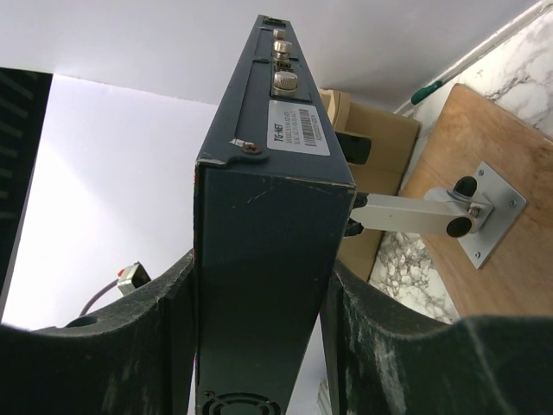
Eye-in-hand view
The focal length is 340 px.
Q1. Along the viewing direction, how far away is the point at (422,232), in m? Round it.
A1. 0.38

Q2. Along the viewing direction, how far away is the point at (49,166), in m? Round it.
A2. 0.94

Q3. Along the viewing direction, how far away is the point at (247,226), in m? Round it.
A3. 0.10

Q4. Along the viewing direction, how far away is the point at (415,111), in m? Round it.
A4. 0.70

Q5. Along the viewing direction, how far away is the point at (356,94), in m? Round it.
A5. 0.78

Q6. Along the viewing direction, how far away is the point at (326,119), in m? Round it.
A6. 0.13

